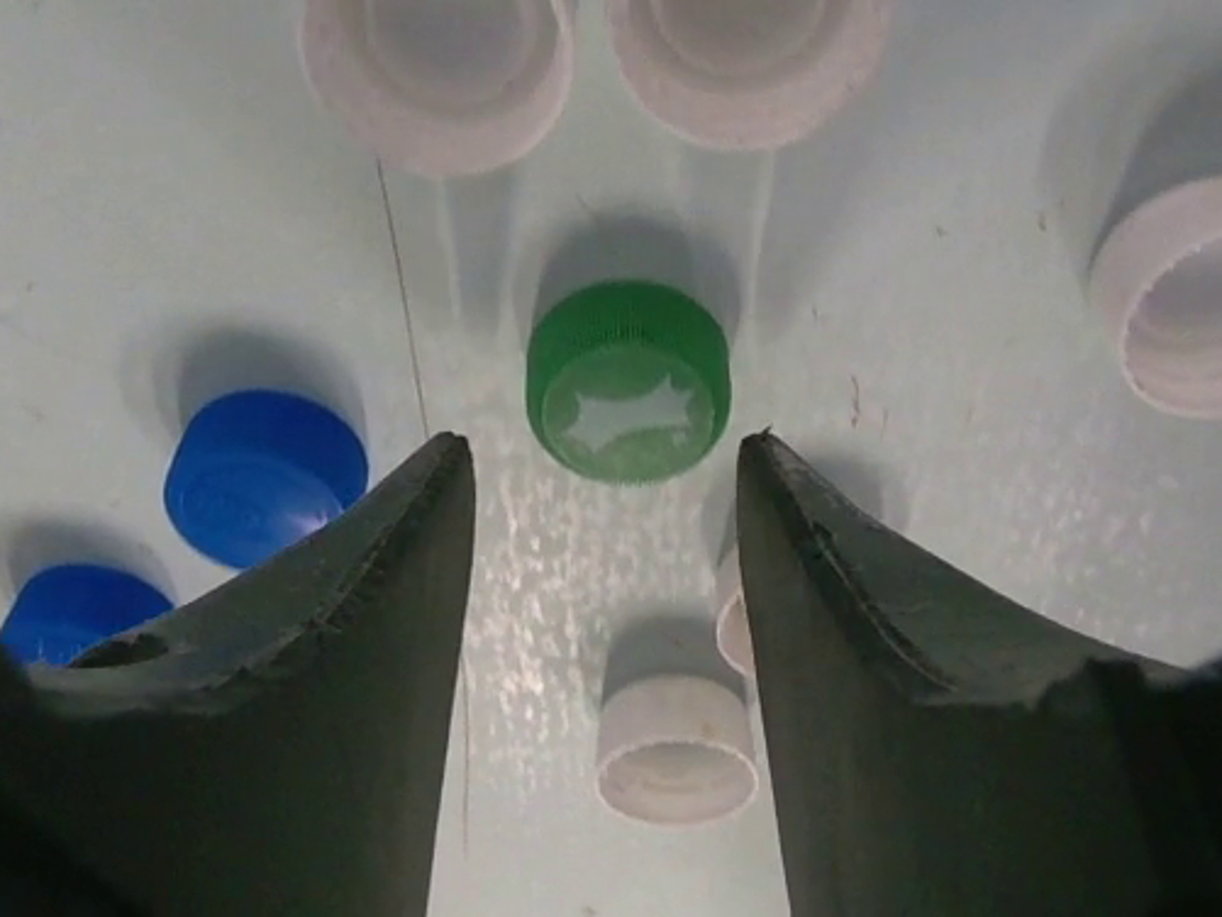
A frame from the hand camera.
If this photo is mirrored horizontally, which side of the blue cap at pixel column 271, row 459 will the green cap at pixel column 630, row 393 be on, left or right?

left

Supposing the image were spun a quarter turn twice, would the green cap at pixel column 630, row 393 lie to the right or left of the blue cap at pixel column 271, row 459?

left

